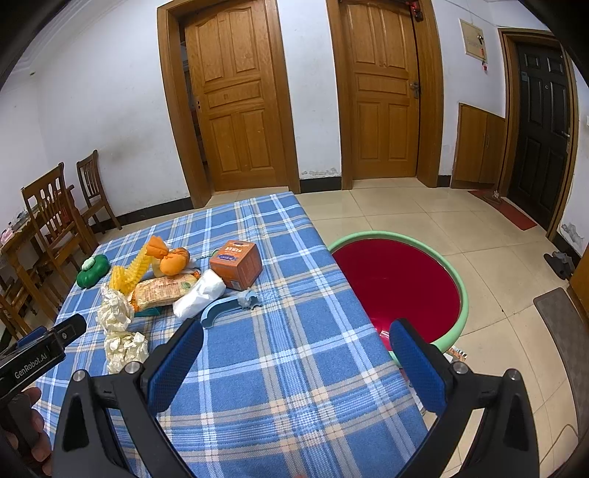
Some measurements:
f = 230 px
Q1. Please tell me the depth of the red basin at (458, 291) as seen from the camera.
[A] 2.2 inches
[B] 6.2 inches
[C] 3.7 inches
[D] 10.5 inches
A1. [D]

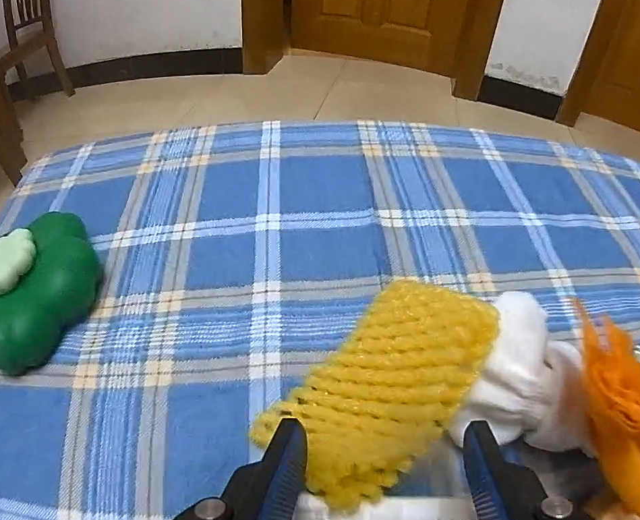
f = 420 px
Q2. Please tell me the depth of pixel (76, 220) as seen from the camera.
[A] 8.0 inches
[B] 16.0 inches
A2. [A]

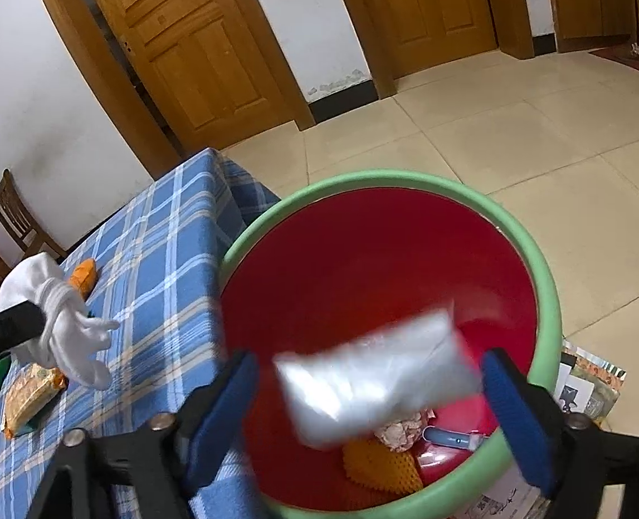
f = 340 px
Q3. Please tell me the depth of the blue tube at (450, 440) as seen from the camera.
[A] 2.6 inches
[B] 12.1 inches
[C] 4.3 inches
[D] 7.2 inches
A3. [B]

